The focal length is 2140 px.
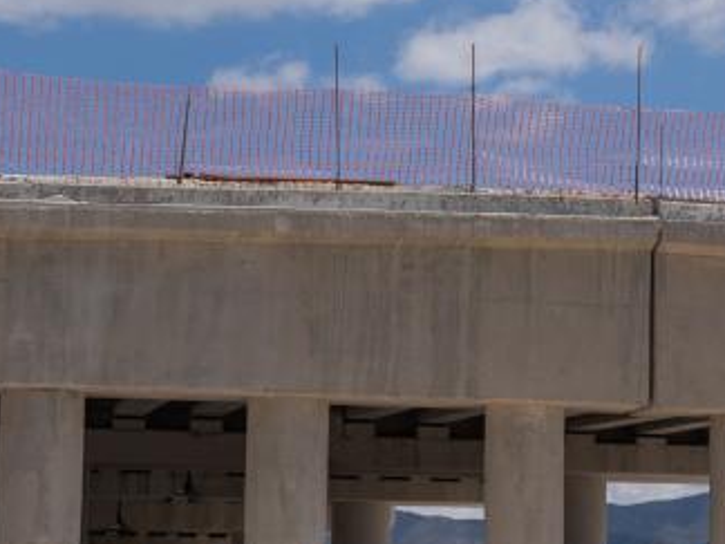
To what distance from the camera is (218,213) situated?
2578 centimetres

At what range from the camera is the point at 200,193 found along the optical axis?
2587 cm

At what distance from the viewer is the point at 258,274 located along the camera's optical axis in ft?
85.3

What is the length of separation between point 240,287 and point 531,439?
13.4ft

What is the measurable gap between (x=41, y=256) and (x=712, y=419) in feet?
28.8

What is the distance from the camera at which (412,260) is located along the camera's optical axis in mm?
26101

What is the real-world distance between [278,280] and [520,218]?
9.89ft

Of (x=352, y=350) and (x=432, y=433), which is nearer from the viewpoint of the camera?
(x=352, y=350)

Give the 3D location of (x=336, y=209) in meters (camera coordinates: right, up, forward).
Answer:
(-0.30, 0.75, 25.89)

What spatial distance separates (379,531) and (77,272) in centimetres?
3062

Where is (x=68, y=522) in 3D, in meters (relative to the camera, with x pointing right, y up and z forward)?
(-3.52, -3.01, 26.16)

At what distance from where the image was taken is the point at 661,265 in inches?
1040

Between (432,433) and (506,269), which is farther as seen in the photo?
(432,433)

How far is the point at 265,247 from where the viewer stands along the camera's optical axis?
2605 cm

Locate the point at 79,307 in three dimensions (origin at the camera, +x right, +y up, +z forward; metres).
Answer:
(-3.36, -0.43, 25.96)

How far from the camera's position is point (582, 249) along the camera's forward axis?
26207 millimetres

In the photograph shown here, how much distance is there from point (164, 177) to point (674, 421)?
12.3 meters

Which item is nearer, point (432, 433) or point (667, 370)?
point (667, 370)

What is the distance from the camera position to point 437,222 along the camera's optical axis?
26.0 m

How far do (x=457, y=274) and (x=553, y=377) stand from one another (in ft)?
5.70

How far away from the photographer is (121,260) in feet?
85.2
